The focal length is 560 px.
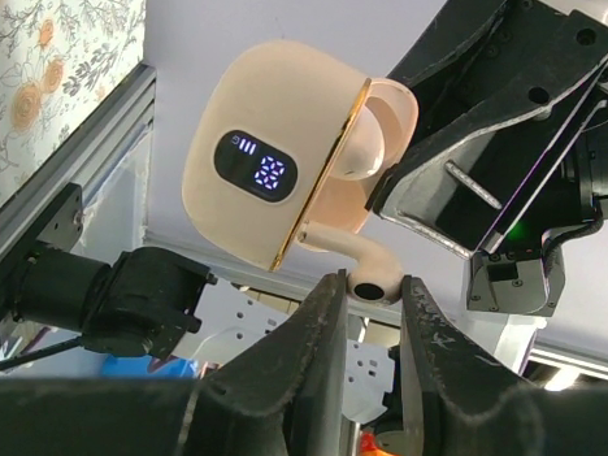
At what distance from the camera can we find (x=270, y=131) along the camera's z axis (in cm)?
12.1

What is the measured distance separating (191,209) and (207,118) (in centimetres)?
2.2

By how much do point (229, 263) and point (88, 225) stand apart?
0.913 feet

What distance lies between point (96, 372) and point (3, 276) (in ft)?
1.33

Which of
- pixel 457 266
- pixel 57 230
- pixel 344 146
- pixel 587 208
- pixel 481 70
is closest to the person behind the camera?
pixel 344 146

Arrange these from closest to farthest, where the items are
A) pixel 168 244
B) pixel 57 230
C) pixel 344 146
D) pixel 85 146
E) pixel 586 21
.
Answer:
1. pixel 344 146
2. pixel 586 21
3. pixel 57 230
4. pixel 85 146
5. pixel 168 244

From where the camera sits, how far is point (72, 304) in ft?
1.58

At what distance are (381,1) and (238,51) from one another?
183mm

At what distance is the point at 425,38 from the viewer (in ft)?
0.65

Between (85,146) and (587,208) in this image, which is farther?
(85,146)

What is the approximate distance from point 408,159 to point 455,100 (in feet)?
0.22

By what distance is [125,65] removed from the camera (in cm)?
61.2

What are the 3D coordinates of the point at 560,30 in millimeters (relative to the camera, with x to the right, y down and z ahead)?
(94, -73, 193)

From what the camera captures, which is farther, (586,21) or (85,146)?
(85,146)

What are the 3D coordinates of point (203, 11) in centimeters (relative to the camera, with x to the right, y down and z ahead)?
(-11.3, -25.0, 65.5)

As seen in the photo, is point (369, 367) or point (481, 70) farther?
point (369, 367)

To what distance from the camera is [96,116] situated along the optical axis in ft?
2.00

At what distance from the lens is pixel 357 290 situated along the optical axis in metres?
0.14

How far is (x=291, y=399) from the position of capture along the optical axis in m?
0.07

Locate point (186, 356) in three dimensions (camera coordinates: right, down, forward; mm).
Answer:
(-95, 106, 483)

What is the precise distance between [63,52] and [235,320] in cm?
25.9

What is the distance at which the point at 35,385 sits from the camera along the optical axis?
0.04 m

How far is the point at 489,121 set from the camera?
17.4 centimetres
